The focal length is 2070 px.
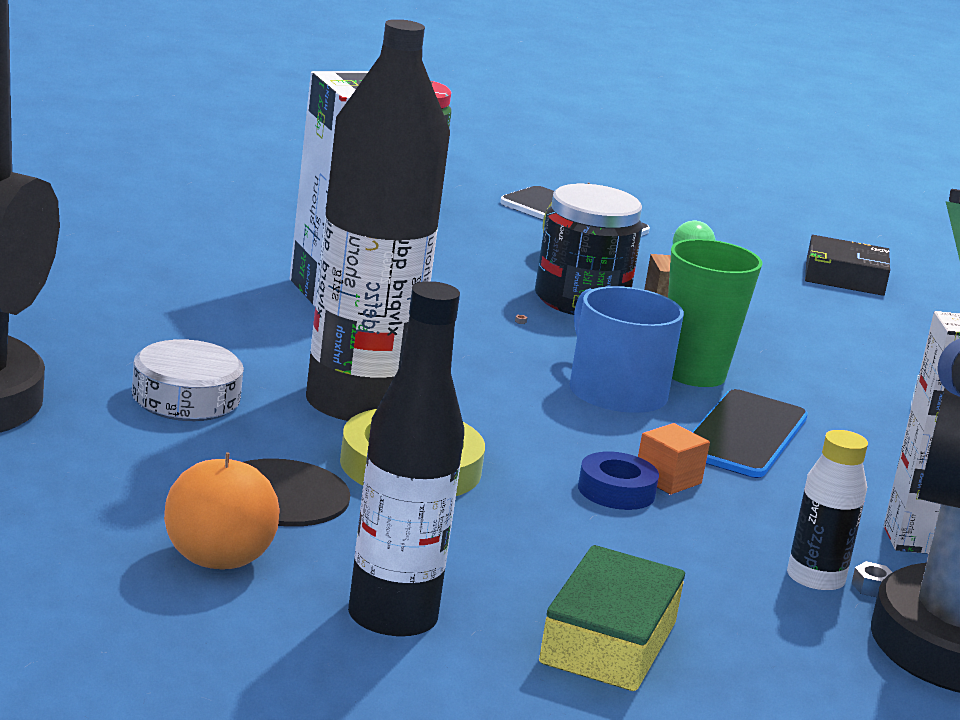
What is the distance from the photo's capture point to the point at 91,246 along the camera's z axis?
190.7 centimetres

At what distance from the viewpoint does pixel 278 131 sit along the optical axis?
2.299 m

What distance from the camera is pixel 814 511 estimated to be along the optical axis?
4.808 ft

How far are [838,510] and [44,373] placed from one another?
1.984ft

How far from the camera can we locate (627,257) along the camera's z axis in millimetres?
1894

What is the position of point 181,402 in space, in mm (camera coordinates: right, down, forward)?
(-228, 33, 1588)

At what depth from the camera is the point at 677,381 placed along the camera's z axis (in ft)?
5.899

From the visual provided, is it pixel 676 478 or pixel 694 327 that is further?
pixel 694 327

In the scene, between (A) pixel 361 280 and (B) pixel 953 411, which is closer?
(B) pixel 953 411

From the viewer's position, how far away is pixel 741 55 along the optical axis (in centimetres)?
289.7

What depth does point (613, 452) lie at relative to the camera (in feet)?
5.262

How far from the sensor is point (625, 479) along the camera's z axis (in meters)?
1.563

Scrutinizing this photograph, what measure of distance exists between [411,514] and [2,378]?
1.302 ft

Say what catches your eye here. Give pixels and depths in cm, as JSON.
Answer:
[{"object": "jar", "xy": [587, 243], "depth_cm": 187.5}, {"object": "sponge", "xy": [612, 617], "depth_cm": 132.5}]

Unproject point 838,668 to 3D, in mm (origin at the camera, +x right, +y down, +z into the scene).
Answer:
(239, 206, 1385)

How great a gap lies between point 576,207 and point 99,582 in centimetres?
67.5

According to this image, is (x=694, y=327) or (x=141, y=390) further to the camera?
(x=694, y=327)

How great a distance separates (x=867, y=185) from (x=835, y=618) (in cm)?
105.2
